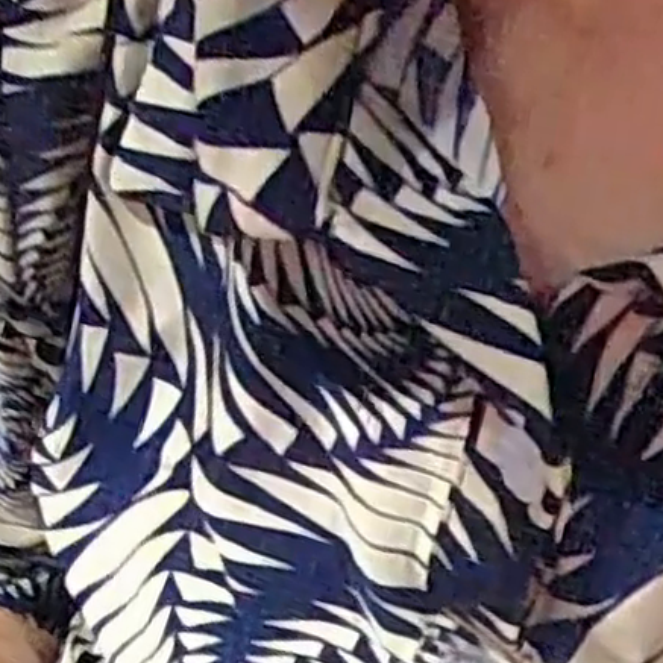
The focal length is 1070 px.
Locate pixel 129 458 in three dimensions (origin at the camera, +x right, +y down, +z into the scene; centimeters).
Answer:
(-4.8, 3.0, 24.8)

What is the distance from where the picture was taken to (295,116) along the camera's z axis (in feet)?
0.545

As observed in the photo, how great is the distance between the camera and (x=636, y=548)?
17.3 cm

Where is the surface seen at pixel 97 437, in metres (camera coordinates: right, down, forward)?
(-0.055, 0.025, 0.249)

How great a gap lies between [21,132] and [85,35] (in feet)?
0.092

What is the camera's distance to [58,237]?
250 millimetres

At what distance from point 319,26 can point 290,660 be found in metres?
0.125

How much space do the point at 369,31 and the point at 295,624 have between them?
0.118 meters

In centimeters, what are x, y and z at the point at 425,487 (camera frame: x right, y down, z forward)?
(1.7, 2.9, 19.6)

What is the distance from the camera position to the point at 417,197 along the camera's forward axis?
16.0 cm

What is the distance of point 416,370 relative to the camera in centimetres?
18.9

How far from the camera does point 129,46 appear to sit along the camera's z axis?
21.8cm

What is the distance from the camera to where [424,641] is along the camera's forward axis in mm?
209

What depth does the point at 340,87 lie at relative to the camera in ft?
0.539

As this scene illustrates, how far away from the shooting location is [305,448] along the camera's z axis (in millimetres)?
211
